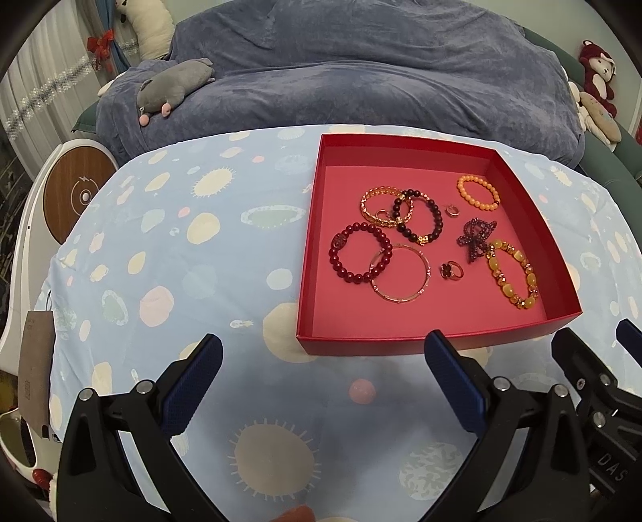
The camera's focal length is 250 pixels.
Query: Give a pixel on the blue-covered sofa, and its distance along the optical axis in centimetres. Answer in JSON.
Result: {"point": [341, 80], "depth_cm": 68}
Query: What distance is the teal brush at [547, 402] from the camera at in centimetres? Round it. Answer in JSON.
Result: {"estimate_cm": null}
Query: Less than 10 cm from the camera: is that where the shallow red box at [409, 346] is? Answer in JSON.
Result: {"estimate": false}
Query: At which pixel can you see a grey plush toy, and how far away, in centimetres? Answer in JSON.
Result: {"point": [173, 88], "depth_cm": 69}
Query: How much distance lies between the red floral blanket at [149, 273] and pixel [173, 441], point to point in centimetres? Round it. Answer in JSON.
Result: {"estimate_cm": null}
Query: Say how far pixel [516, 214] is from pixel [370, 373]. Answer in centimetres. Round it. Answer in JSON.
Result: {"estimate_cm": 25}
